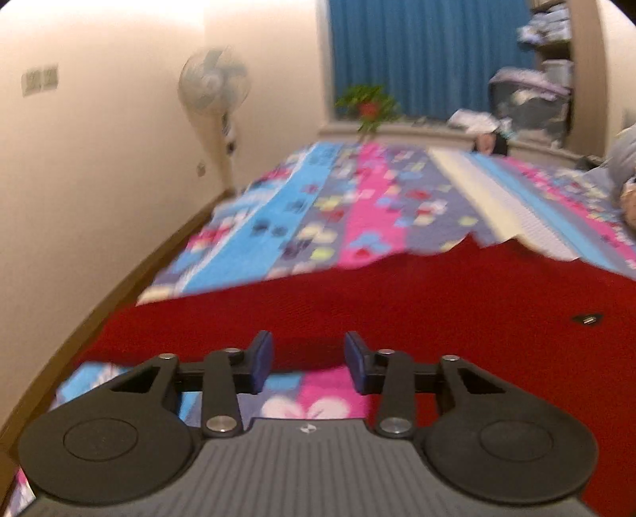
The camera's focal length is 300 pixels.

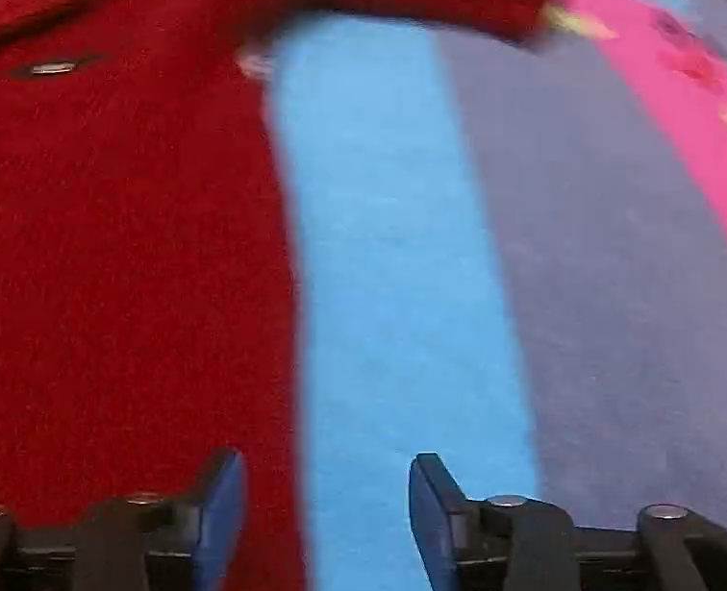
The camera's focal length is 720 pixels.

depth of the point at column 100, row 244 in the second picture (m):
0.30
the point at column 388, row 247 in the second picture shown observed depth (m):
0.31
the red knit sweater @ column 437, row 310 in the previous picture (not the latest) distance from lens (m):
0.32
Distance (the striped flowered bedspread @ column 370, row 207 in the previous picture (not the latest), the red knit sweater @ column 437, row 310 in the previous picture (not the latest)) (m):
0.38
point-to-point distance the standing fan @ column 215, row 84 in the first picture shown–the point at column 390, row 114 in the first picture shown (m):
1.21
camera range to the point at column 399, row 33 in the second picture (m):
0.47
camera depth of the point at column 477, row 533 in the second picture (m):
0.09
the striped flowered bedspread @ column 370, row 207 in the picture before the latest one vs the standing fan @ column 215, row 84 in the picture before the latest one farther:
standing fan
